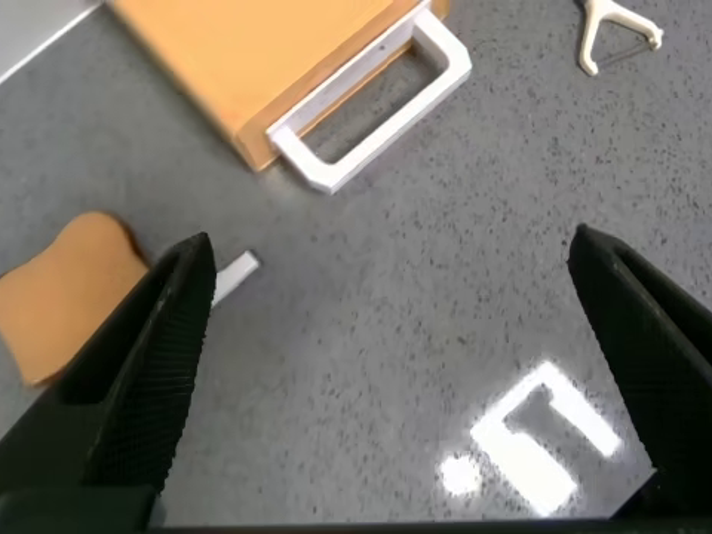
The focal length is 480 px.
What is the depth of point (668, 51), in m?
0.38
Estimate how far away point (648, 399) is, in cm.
8.8
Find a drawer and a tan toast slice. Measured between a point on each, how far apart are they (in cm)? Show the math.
Drawer: at (260, 60), depth ≈ 30.5 cm
Tan toast slice: at (52, 297), depth ≈ 33.6 cm
Offset across the image ≈ 21.7 cm
Depth offset = 33.6 − 30.5 = 3.1 cm
Total distance = √(offset across the image² + depth offset²) = √(21.7² + 3.1²) = 21.9 cm
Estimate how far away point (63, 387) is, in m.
0.07
